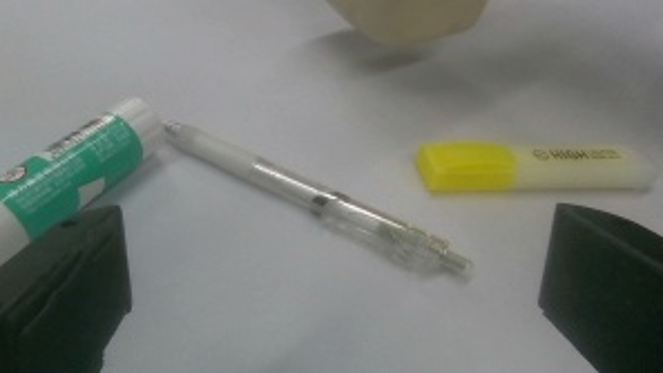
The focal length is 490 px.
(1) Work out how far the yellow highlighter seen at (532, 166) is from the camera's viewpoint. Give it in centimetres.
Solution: roughly 22.1 cm
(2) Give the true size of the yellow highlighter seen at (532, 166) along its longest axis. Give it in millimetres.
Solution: roughly 118 mm
